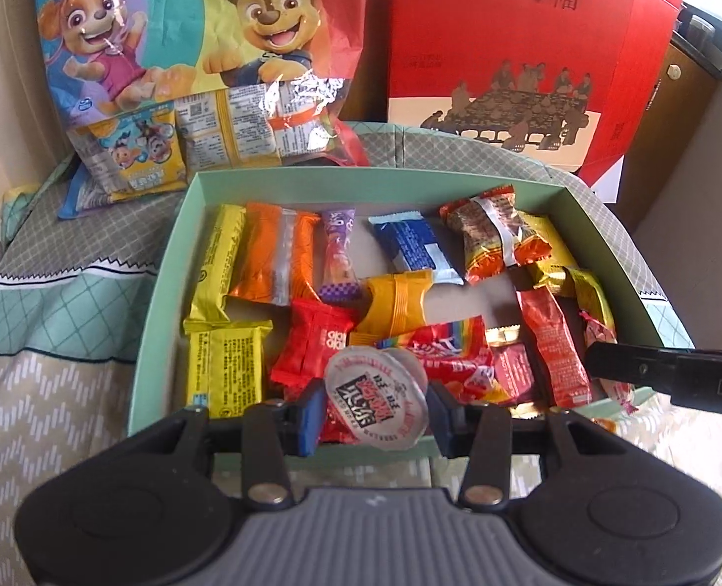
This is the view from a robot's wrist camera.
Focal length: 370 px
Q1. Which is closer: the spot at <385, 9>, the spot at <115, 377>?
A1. spot at <115, 377>

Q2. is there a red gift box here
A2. yep

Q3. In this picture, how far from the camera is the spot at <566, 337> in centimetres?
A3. 26.8

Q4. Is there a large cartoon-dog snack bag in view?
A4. yep

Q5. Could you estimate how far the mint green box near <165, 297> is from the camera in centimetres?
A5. 22.8

